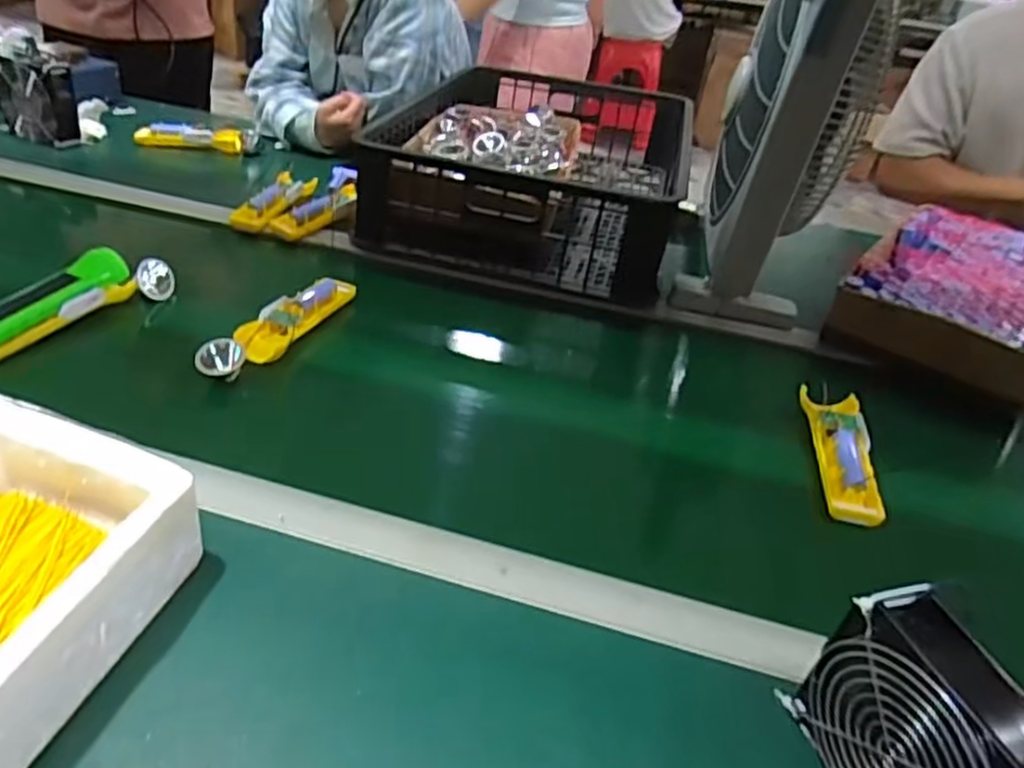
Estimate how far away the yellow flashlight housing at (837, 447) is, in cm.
67.6
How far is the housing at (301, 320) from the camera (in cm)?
77.1
